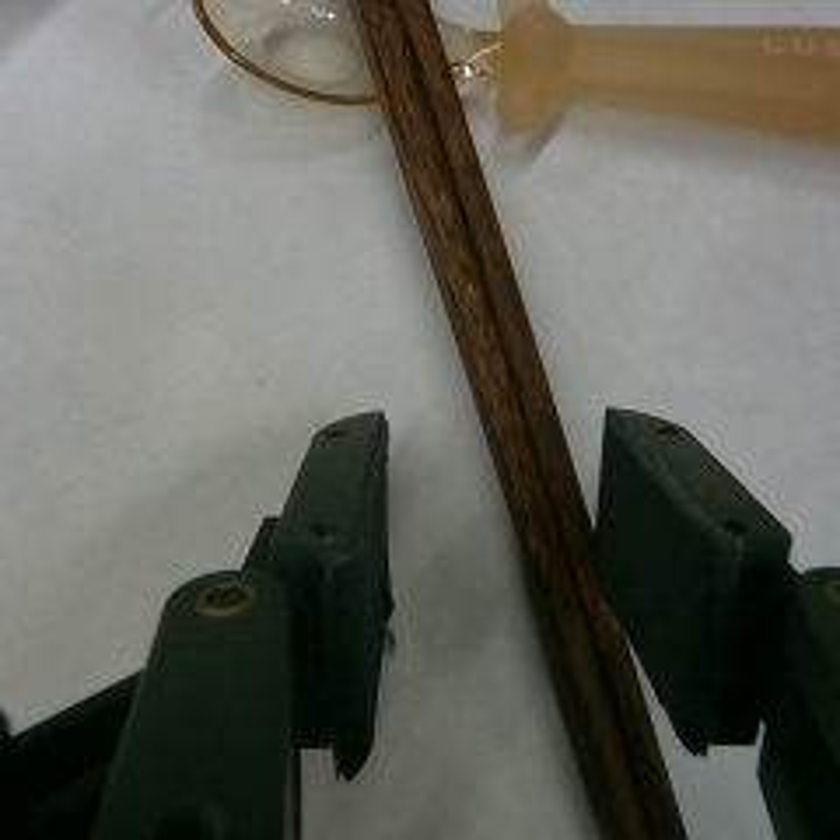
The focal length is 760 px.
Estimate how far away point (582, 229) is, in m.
0.132
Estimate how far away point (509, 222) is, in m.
0.131
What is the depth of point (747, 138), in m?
0.141
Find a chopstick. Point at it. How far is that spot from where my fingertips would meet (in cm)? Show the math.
Where the fingertips would meet: at (502, 464), depth ≈ 11.2 cm
Chopstick: at (600, 698), depth ≈ 11.1 cm
Forward = object depth - fingertip depth = 11.1 - 11.2 = -0.1 cm
Right of the fingertips ≈ 1.4 cm
Down from the fingertips ≈ 3.4 cm
Distance = √(forward² + right² + down²) = √((-0.1)² + 1.4² + 3.4²) = 3.7 cm
